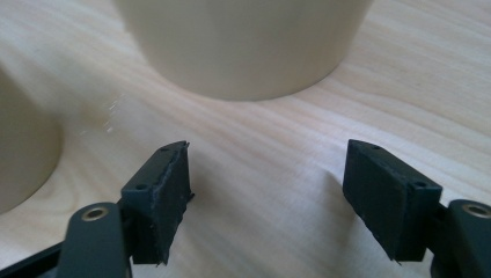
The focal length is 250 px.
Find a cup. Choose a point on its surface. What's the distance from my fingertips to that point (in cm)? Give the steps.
Where the fingertips would meet: at (265, 153), depth ≈ 11.2 cm
Cup: at (239, 49), depth ≈ 10.0 cm
Ahead = object depth − fingertip depth = 10.0 − 11.2 = -1.2 cm
Right of the fingertips ≈ -1.1 cm
Down from the fingertips ≈ -4.2 cm
Distance = √(ahead² + right² + down²) = √((-1.2)² + (-1.1)² + (-4.2)²) = 4.5 cm
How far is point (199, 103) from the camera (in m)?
0.129
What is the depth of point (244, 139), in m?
0.119
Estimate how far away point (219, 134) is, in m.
0.120
